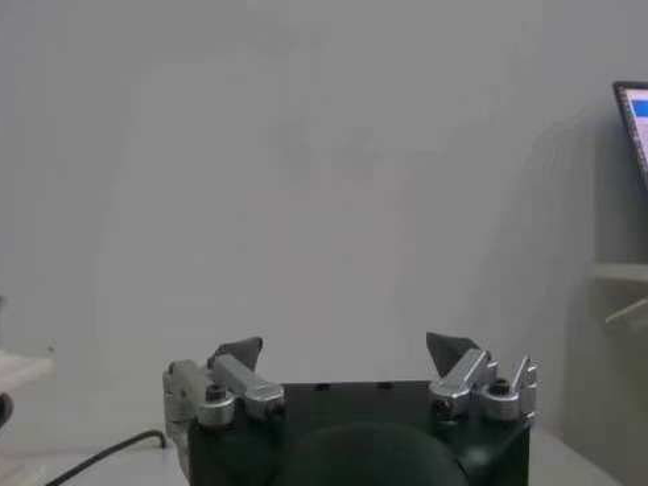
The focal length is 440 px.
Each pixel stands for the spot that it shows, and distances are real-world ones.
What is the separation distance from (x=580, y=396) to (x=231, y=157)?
1.989ft

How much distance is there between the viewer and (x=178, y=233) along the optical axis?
0.555 meters

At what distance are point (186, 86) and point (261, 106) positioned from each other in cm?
9.3

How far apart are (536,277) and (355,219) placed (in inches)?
11.10

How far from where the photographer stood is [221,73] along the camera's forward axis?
0.548m

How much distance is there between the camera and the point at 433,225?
1.990 feet

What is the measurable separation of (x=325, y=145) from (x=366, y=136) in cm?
5.8

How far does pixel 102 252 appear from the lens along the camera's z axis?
21.39 inches

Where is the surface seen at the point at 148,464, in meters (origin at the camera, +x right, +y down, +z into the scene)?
(-0.205, 0.258, 0.510)

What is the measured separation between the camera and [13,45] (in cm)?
51.6

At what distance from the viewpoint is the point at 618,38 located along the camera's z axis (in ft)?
2.101

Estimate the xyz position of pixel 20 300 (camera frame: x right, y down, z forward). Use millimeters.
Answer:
(-370, 70, 539)

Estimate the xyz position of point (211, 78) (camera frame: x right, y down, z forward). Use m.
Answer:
(-0.139, -0.203, 0.546)

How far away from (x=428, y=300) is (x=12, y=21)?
2.016 ft

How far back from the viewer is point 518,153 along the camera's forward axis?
621 millimetres

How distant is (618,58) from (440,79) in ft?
0.943

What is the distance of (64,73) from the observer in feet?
1.717

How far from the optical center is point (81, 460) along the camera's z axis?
0.522 meters
